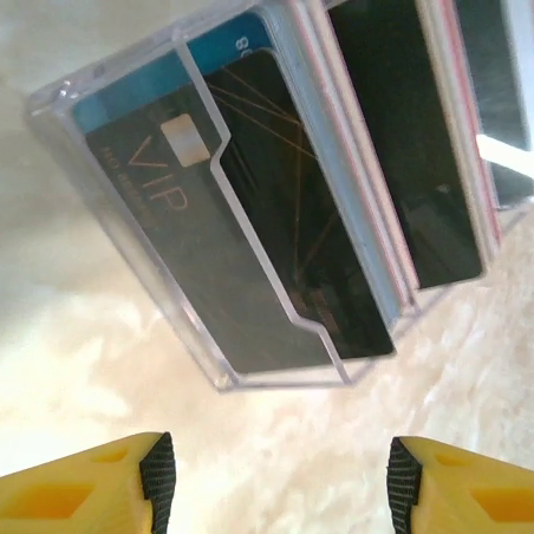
Operator: Could you check if the black VIP card at [378, 32] is to the left or right of the thin credit card at [152, 136] in this image?
Robot: right
Operator: Should the thin credit card at [152, 136] go down or up in the frame in order to reach the black VIP card at [378, 32]?
Robot: up
Operator: If we drive the gripper forward 10 cm, do the fingertips go past the point where they'd be even with the thin credit card at [152, 136]?
Robot: yes
